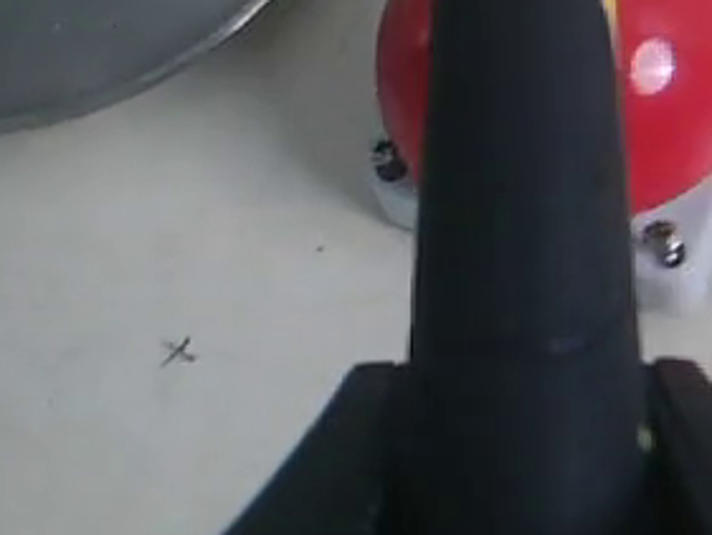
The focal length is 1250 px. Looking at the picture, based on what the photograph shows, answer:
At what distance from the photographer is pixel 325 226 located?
13.01 inches

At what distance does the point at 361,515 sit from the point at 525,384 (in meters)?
0.01

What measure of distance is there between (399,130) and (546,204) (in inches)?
7.55

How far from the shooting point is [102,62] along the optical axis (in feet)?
1.19

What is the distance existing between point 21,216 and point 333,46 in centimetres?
9.6

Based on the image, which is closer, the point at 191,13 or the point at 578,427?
the point at 578,427

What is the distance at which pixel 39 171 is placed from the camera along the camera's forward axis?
361mm

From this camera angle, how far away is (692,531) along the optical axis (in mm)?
89

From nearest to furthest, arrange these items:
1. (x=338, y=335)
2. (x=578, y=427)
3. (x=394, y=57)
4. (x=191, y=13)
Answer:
(x=578, y=427)
(x=394, y=57)
(x=338, y=335)
(x=191, y=13)

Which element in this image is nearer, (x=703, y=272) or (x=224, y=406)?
(x=703, y=272)

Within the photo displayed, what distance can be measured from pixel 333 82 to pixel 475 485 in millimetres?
266

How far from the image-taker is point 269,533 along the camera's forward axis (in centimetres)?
8.9

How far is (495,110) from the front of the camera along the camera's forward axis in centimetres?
9.9

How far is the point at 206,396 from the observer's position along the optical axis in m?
0.32

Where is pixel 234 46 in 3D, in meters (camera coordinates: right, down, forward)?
(-0.035, -0.063, 0.361)

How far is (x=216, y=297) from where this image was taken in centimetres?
33.0

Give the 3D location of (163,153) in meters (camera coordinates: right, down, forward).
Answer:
(-0.053, -0.032, 0.352)

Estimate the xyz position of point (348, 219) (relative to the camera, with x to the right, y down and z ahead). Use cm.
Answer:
(-0.2, -1.3, 32.9)

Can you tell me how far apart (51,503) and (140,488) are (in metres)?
0.02

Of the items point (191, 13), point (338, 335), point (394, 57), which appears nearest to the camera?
point (394, 57)

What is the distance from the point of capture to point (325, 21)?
35.6 cm
